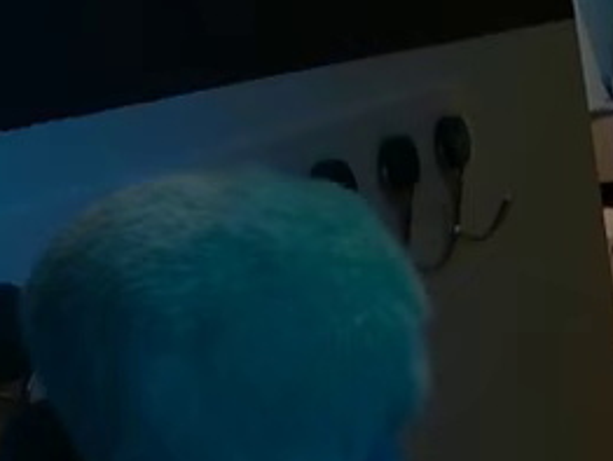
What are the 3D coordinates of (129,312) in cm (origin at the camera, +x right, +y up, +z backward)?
(-1.4, -0.7, -7.6)

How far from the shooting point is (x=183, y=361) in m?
0.07

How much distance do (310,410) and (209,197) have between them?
0.02 m

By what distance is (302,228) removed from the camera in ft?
0.28

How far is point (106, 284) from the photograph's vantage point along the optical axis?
0.257ft

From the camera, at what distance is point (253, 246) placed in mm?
82

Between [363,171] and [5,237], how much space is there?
139 mm

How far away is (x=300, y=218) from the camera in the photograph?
8.7 centimetres

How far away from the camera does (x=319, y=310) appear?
8.0 centimetres

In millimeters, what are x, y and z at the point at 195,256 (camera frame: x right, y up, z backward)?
(-10, -2, -80)

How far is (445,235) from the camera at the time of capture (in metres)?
0.33

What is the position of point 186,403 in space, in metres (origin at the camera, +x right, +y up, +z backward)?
(-0.009, -0.014, -0.073)

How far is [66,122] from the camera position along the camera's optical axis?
0.19 metres

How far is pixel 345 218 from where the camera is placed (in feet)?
0.30
